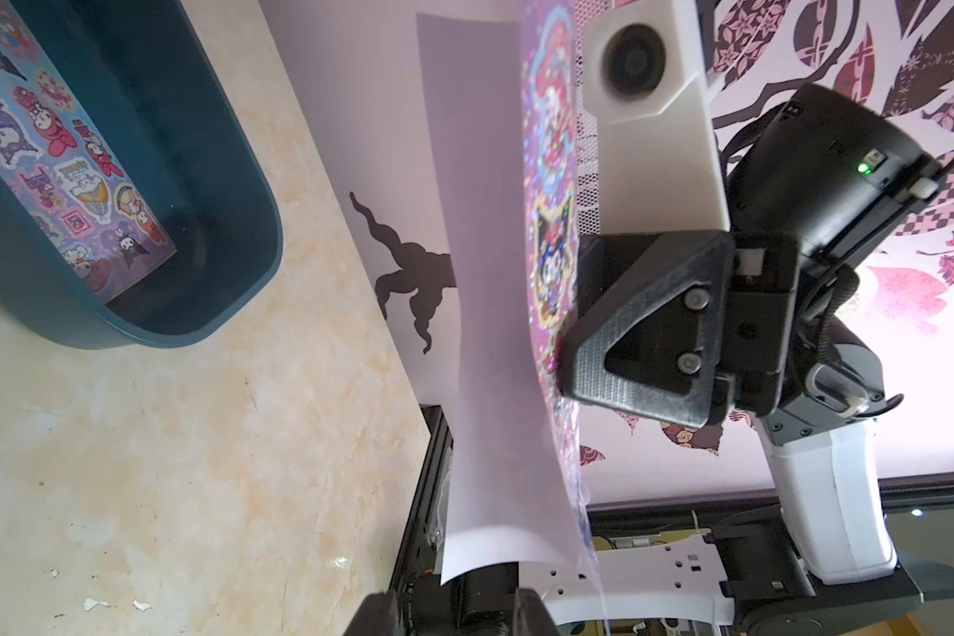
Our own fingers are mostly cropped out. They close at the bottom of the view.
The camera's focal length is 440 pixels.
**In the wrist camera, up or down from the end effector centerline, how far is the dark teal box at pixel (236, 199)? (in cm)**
up 5.1

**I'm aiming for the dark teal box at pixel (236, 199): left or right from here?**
left

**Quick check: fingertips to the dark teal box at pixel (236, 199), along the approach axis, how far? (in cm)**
25.7

